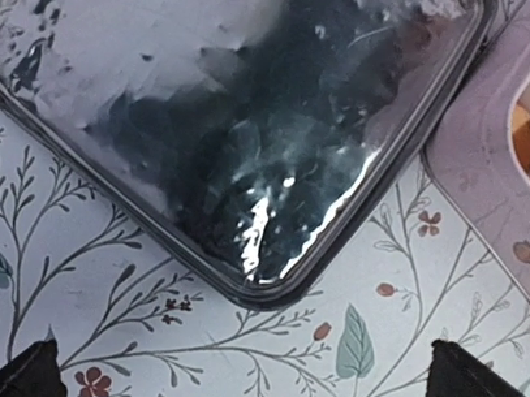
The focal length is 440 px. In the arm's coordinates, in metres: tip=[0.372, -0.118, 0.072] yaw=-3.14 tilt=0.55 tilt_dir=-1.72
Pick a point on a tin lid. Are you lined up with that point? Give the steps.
Tin lid: pixel (235, 26)
Where the gripper would land: (230, 307)
Gap right in the image ≈ 0.002 m
Gap up in the image ≈ 0.106 m
Image right, in the arm's axes = (cos(yaw), sin(yaw)) = (cos(-3.14), sin(-3.14)) = (-1.000, -0.002)
Image up, in the arm's axes = (-sin(yaw), cos(yaw)) = (0.002, -1.000)
Move = gap right × image right + gap up × image up = 0.002 × (-1.000, -0.002) + 0.106 × (0.002, -1.000) = (-0.002, -0.106) m
Goal = tip + move = (0.372, -0.118) + (-0.002, -0.106) = (0.370, -0.224) m
Length of the move = √((-0.002)² + (-0.106)²) = 0.106 m
Lined up (within 0.02 m)? 0.106 ≥ 0.02, so no
